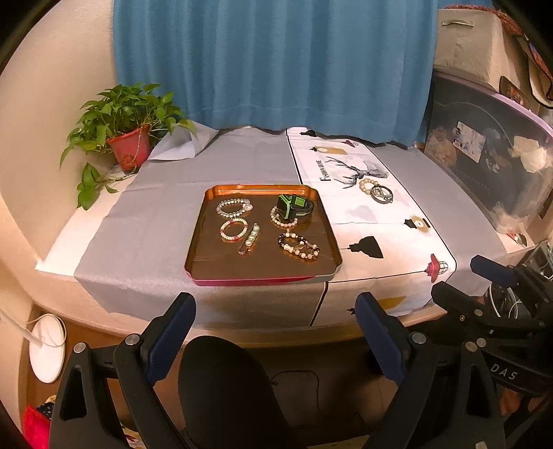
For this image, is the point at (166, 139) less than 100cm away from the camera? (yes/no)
yes
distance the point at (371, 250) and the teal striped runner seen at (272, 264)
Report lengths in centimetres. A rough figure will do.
There isn't a teal striped runner in this view.
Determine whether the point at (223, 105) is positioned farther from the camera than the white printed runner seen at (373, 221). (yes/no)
yes
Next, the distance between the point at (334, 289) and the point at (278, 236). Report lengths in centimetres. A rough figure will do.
14cm
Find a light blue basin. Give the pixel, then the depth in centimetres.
I can't spot any light blue basin.
